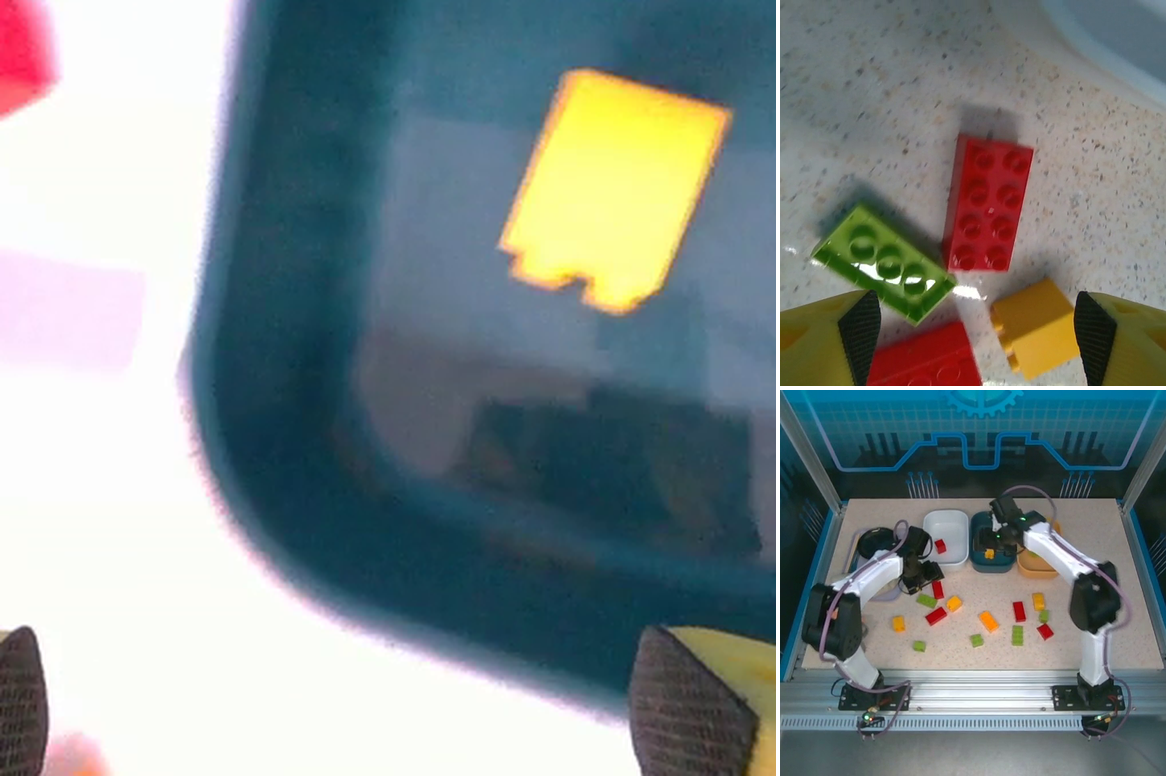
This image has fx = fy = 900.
The yellow brick @ (614, 188) and the teal tub @ (342, 241) sit about 2.8 inches from each other.
When the teal tub @ (342, 241) and the yellow brick @ (614, 188) are compared by camera distance, the farther is the teal tub.
From the viewpoint of this photo, the spot at pixel (633, 650) is 7.0 inches away.
The z-distance from the camera to the spot at pixel (648, 582) is 8.3 inches.
Measured point to point, the spot at pixel (363, 713) and the spot at pixel (422, 747) are 0.7 inches apart.
